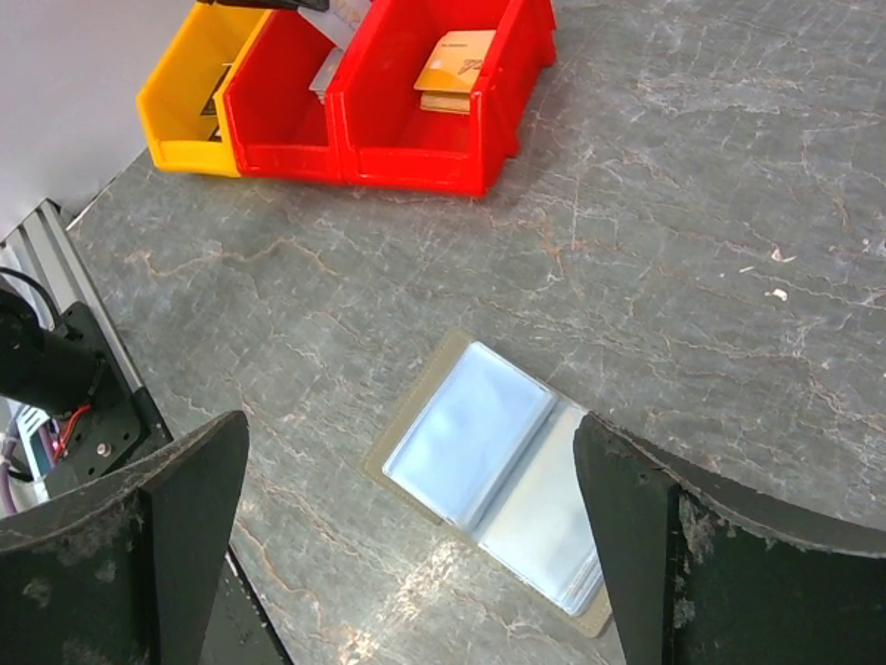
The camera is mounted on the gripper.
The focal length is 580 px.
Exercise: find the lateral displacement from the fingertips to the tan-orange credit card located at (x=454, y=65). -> Looks like 1.4 inches to the right.
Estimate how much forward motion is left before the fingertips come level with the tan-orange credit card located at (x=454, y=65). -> The tan-orange credit card located at (x=454, y=65): 15.4 inches.
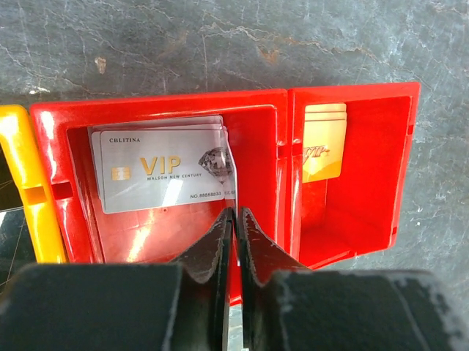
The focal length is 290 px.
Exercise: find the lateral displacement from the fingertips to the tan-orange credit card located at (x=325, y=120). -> Looks like 3.0 inches to the right.
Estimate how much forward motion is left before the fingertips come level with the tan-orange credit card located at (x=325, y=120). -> The tan-orange credit card located at (x=325, y=120): 4.5 inches.
